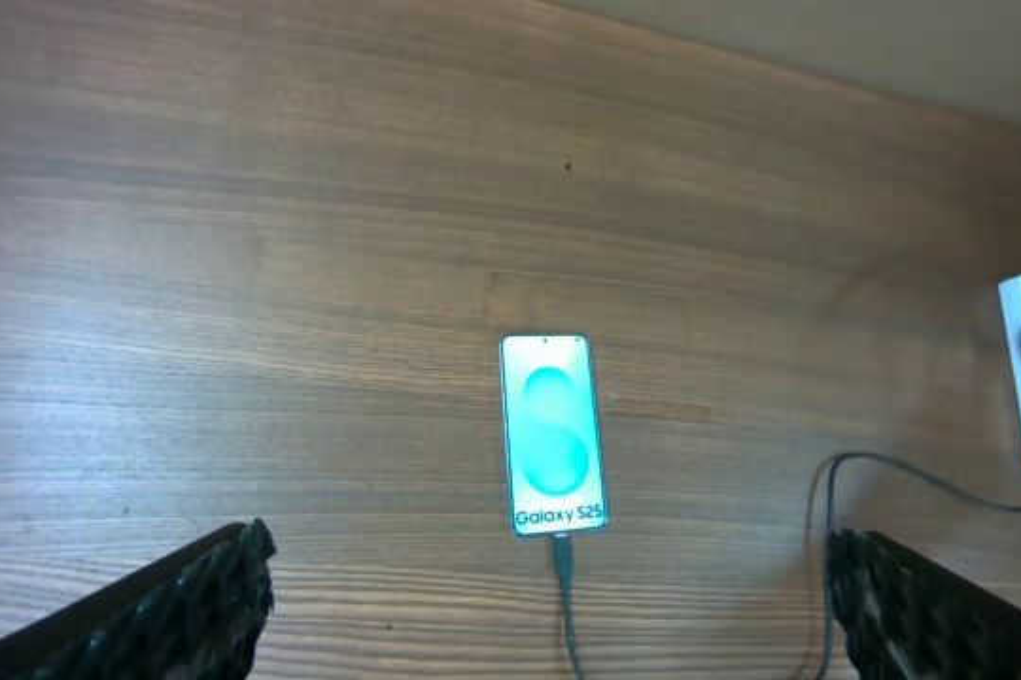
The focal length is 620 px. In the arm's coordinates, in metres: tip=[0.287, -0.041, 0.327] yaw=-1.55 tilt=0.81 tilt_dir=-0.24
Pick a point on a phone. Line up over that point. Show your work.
Phone: at (553, 441)
Spot straight below the gripper: (423, 545)
Offset right in the image ≈ 0.089 m
Offset up in the image ≈ 0.074 m
Image right, in the arm's axes = (cos(yaw), sin(yaw)) = (cos(-1.55), sin(-1.55)) = (0.021, -1.000)
Image up, in the arm's axes = (-sin(yaw), cos(yaw)) = (1.000, 0.021)
Move = offset right * image right + offset up * image up = 0.089 * (0.021, -1.000) + 0.074 * (1.000, 0.021) = (0.076, -0.087) m
Goal = tip + move = (0.287, -0.041) + (0.076, -0.087) = (0.363, -0.128) m
Length of the move = sqrt(0.076^2 + (-0.087)^2) = 0.116 m
Lined up to begin with (within 0.02 m)? 0.116 >= 0.02, so no
